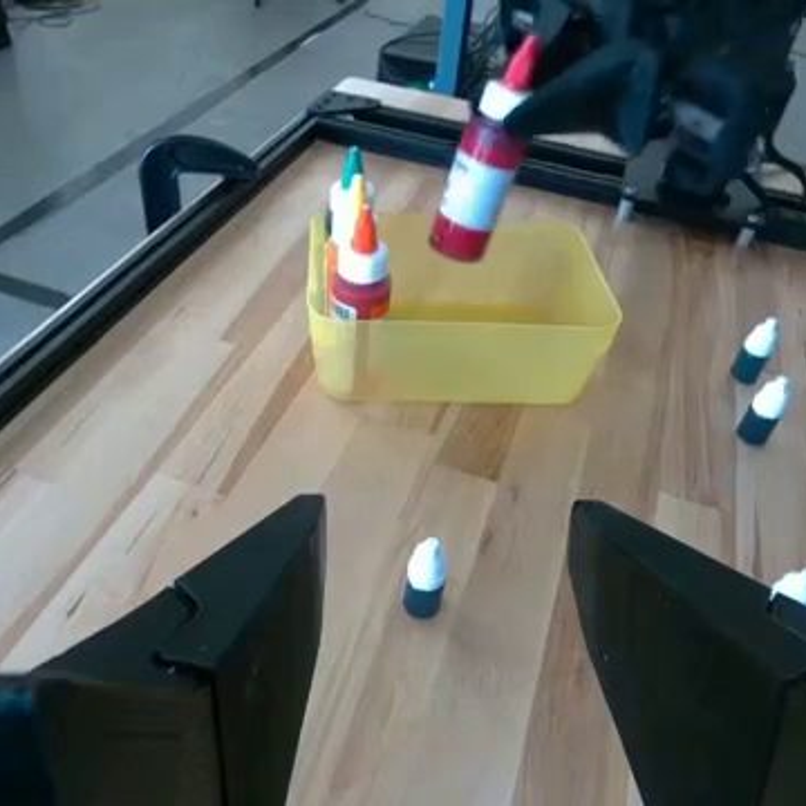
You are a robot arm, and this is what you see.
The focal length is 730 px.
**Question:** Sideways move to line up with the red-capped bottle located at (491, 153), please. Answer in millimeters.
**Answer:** 39 millimetres to the right

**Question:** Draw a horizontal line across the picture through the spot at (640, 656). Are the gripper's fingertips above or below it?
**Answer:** Above

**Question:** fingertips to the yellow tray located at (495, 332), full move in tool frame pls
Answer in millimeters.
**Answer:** 47 millimetres to the right, 45 millimetres down and 315 millimetres forward

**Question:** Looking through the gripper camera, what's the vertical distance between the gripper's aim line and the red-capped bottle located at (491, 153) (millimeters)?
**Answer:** 53 millimetres up

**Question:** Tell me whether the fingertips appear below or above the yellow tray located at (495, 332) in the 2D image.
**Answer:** Below

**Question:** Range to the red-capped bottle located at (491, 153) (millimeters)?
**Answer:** Approximately 378 millimetres

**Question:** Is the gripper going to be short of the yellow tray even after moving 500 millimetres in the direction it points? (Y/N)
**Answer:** N

